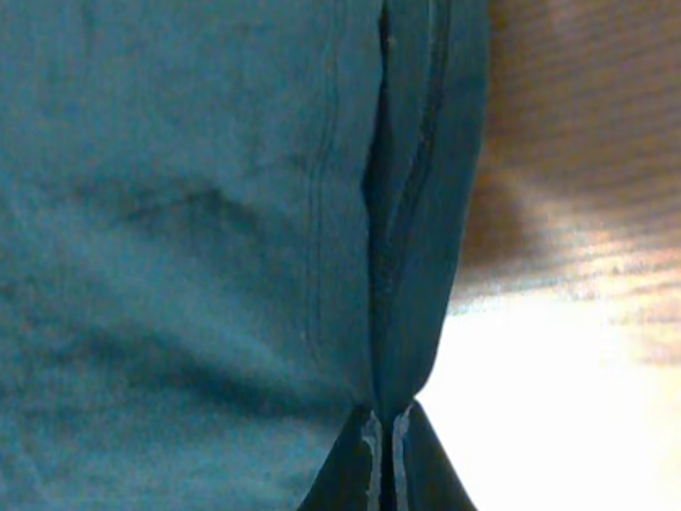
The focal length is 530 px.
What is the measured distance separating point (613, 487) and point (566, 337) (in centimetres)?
4.9

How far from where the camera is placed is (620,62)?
0.446 ft

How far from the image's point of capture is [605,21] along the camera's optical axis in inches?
5.34

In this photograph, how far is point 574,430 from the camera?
157 mm

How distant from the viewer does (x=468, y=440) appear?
171 mm

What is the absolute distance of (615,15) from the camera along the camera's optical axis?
0.135m

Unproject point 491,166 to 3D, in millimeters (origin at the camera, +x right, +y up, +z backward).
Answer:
(45, 26, -154)

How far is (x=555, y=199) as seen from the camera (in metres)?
0.148

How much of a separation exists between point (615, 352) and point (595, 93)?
7.5 cm

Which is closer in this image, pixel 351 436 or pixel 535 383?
pixel 351 436

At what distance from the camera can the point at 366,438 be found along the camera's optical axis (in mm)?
78

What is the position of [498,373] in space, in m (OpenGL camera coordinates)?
(0.050, -0.037, -0.163)

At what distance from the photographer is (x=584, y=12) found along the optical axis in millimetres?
137

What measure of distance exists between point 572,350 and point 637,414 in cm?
2.6

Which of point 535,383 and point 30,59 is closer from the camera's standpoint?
point 535,383

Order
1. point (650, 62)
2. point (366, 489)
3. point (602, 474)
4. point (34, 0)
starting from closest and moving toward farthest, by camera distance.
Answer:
point (366, 489), point (650, 62), point (602, 474), point (34, 0)

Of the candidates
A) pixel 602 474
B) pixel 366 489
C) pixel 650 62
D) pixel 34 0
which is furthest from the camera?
pixel 34 0

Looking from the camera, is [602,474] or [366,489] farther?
[602,474]

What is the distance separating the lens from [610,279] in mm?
146

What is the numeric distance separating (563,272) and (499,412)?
5.0 centimetres

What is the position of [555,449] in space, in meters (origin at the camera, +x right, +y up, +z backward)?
(0.067, -0.061, -0.160)

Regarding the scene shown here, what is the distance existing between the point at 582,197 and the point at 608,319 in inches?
1.44
